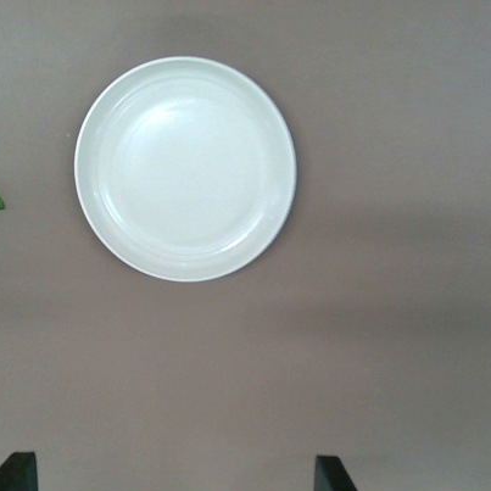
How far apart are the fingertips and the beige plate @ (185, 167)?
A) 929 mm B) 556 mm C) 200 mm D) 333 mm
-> D
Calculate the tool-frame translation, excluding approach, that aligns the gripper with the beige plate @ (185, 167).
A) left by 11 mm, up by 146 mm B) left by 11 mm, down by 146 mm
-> A
